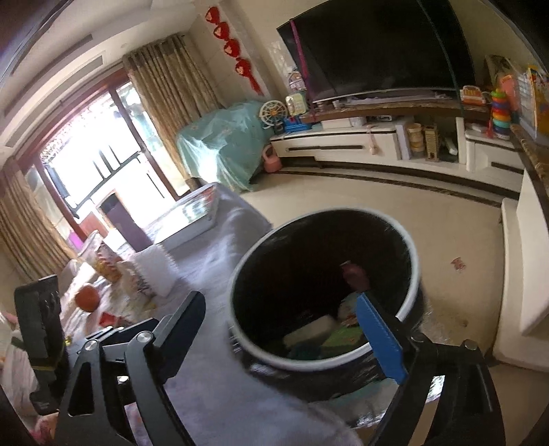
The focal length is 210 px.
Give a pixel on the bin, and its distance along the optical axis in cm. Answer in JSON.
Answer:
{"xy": [408, 247], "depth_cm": 16.5}

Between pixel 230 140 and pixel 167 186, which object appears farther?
pixel 167 186

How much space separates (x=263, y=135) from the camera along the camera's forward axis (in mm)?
1644

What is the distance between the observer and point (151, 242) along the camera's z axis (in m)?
0.493

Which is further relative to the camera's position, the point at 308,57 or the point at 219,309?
the point at 308,57

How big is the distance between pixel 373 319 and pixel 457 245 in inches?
31.91

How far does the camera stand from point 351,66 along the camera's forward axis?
2.935ft

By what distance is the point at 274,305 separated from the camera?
0.852ft

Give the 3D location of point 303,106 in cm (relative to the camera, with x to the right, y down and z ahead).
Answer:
(18.4, -96.5, 135.2)

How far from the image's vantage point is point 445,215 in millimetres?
715

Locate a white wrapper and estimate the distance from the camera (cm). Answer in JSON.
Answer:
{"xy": [309, 331], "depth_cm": 24.1}

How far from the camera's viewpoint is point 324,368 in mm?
122

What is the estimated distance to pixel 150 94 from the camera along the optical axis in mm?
1566

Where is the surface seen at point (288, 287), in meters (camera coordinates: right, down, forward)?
(0.012, 0.068, 0.279)

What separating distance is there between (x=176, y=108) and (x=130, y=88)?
0.810 metres

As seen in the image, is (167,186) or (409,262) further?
(167,186)

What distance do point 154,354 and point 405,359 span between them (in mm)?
93

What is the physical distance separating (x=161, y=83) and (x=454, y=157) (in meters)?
2.667

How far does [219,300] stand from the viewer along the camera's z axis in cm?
24.2

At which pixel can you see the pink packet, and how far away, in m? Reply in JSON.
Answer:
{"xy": [355, 274], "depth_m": 0.283}
